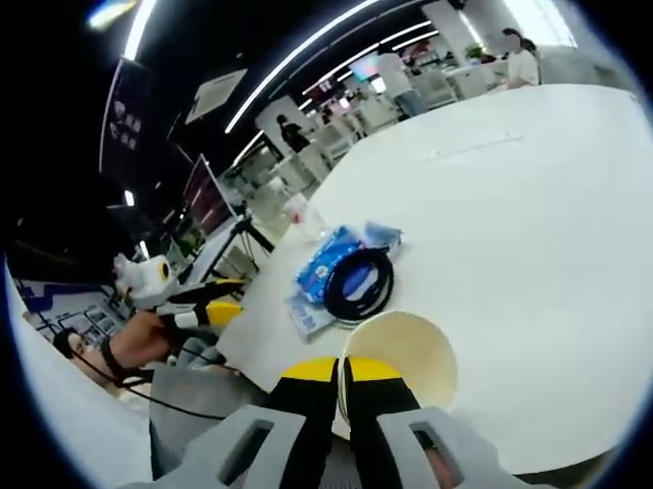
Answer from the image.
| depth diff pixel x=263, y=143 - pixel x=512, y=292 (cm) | 422 |
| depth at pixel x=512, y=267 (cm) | 18 |
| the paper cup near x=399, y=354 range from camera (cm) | 11 |
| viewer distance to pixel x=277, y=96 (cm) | 380 |
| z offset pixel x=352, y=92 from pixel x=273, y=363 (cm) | 279 |
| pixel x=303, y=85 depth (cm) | 363 |
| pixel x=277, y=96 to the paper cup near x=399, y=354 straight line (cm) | 535 |
